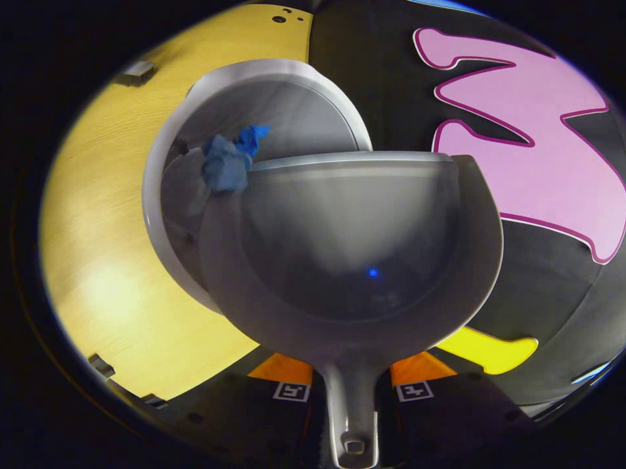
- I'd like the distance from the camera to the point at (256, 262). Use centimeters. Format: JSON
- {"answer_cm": 15.5}
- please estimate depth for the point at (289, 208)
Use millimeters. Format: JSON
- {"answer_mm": 158}
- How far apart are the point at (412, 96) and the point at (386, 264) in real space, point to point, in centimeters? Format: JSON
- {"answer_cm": 29.6}
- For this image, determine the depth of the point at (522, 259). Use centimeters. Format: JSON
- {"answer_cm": 17.8}
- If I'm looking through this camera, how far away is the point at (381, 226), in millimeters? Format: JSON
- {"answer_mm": 142}
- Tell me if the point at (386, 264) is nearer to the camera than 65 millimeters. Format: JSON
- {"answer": false}
